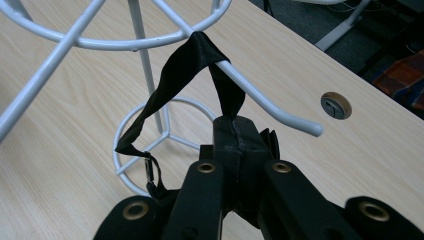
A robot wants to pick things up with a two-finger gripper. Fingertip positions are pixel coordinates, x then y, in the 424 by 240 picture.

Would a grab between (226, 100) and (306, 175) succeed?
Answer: Yes

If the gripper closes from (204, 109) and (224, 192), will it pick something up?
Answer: No

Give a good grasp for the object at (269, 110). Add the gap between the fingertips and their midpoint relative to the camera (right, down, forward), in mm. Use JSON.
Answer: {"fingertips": [[223, 112], [300, 169]], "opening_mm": 48, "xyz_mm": [25, 10, 110]}

